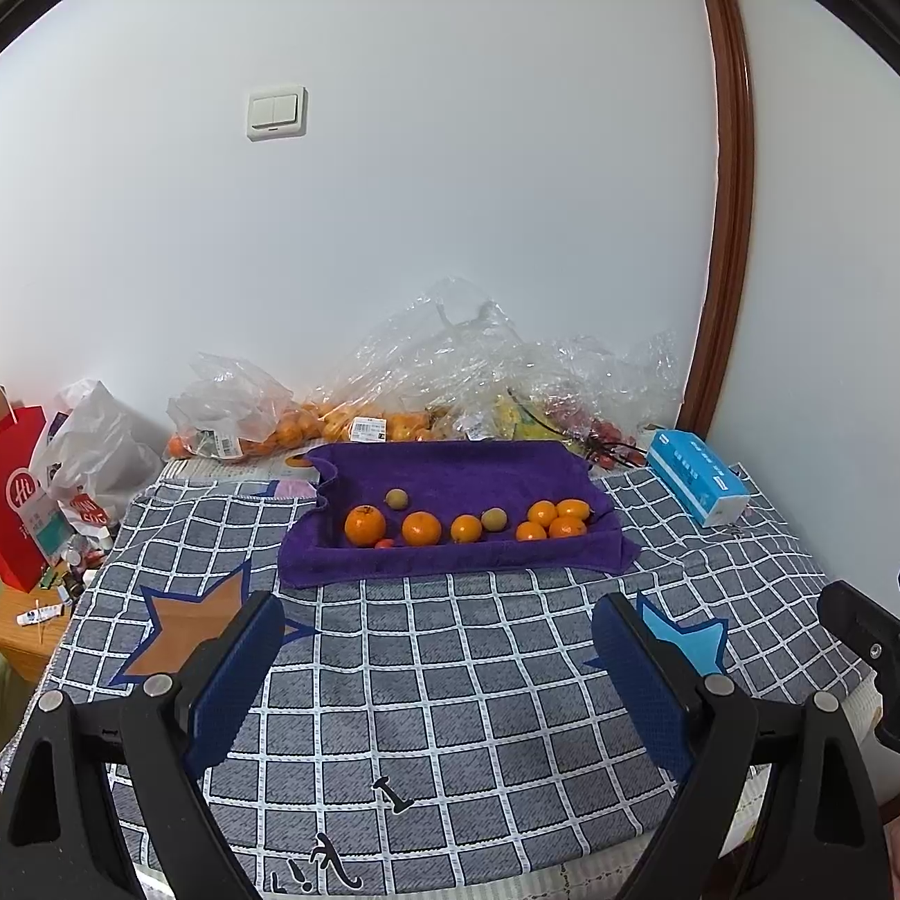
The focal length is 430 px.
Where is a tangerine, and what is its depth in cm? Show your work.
Position in the image: (366, 526)
Endpoints: (347, 538), (381, 513)
Span in pixels = sqrt((381 - 347)^2 + (538 - 513)^2) = 42 px
Actual span: about 4.4 cm
Depth = focal length * actual span / span in pixels = 430 * 4.4 / 42 = 45.0 cm
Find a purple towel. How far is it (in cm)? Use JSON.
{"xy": [451, 479], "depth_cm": 55.5}
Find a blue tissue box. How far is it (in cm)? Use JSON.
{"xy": [712, 495], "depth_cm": 46.7}
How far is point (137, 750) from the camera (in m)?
0.047
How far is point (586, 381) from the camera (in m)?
0.586
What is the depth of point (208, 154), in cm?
42.8
